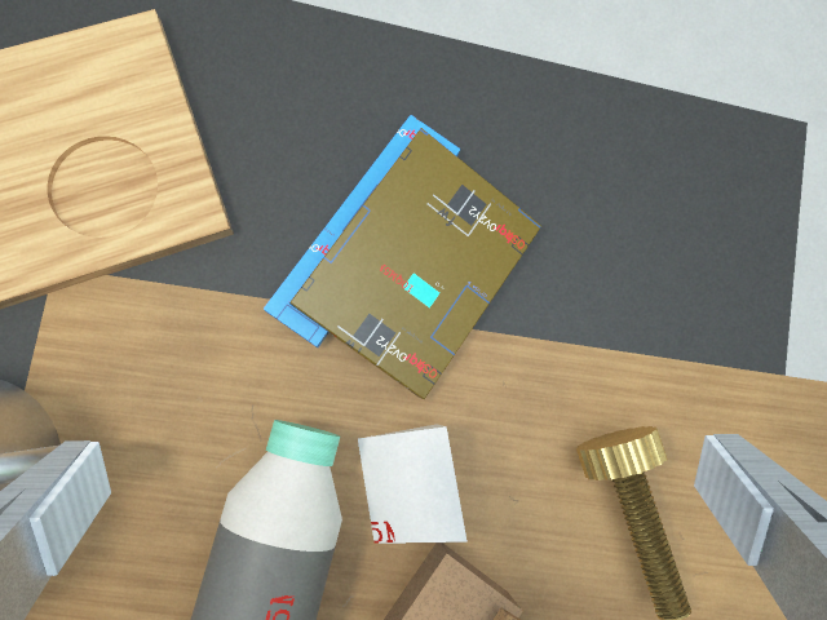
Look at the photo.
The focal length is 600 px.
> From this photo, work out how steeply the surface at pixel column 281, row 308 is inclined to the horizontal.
0°
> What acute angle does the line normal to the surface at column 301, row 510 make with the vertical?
35°
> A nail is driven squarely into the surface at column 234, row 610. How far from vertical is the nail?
16°
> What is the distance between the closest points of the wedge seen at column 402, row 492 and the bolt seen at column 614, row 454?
62 mm
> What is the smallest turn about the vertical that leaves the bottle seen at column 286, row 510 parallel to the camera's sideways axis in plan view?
76°
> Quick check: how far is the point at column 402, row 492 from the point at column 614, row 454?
97 mm
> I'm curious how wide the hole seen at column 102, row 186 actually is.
51 mm
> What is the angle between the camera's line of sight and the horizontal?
80°
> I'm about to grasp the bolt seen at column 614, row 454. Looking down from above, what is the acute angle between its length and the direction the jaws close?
74°
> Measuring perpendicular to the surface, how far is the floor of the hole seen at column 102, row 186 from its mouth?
5 mm
